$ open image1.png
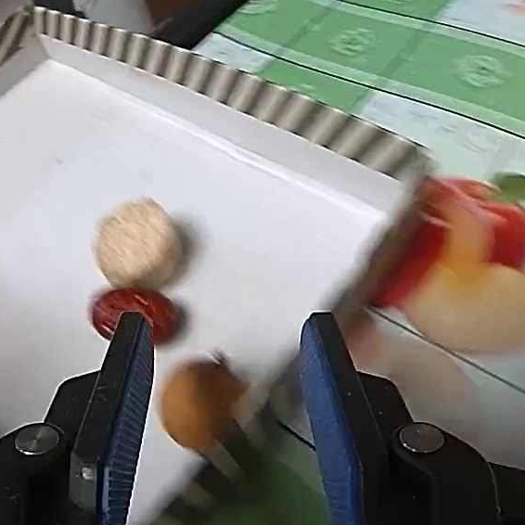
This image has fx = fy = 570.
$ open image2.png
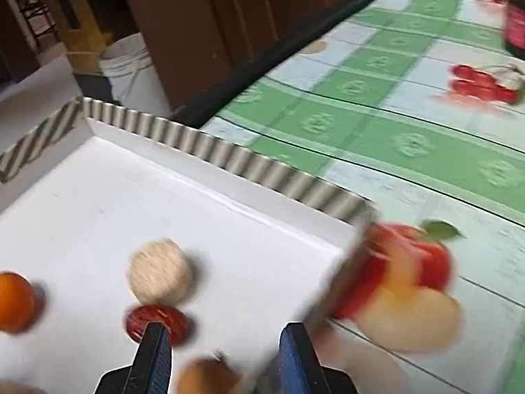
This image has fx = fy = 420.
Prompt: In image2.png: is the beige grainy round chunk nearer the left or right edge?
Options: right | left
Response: left

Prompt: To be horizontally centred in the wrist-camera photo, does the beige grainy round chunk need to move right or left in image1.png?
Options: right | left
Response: right

